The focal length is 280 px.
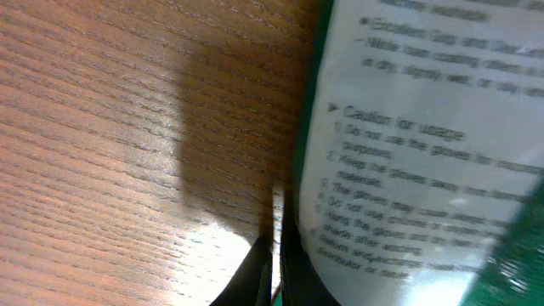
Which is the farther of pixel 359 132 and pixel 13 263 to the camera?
pixel 13 263

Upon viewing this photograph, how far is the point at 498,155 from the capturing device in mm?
66

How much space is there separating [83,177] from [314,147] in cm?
7.0

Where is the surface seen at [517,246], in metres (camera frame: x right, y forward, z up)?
(0.066, 0.074, -0.025)

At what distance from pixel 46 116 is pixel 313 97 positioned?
0.243ft

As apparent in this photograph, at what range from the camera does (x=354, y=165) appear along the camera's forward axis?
71 mm

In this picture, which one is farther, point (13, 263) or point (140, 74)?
point (13, 263)

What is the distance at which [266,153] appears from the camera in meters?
0.082

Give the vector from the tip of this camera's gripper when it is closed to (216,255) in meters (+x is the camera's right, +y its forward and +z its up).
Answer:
(-0.019, 0.001, -0.002)

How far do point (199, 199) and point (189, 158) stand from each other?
0.56 inches

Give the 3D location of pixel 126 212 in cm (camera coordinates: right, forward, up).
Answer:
(-4.8, 8.9, -1.9)

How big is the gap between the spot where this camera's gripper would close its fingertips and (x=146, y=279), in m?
0.047

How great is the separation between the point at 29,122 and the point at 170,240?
54mm

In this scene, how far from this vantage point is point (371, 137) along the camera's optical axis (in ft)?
0.227

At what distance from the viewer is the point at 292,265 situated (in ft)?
0.234

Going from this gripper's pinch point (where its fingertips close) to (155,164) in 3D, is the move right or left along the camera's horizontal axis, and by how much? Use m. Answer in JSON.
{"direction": "left", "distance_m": 0.034}

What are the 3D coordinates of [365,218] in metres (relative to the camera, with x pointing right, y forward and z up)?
(0.025, 0.074, -0.018)

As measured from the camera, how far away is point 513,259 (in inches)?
3.02

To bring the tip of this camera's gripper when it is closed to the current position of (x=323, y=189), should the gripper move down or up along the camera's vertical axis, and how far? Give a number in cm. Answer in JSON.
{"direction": "up", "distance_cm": 2.4}

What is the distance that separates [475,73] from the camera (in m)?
0.062

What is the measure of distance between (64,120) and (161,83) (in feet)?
0.100

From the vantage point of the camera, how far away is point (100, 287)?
10.1 cm

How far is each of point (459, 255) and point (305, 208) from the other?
1.75 inches

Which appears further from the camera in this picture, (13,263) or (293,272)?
(13,263)

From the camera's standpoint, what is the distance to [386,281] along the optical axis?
0.079 metres
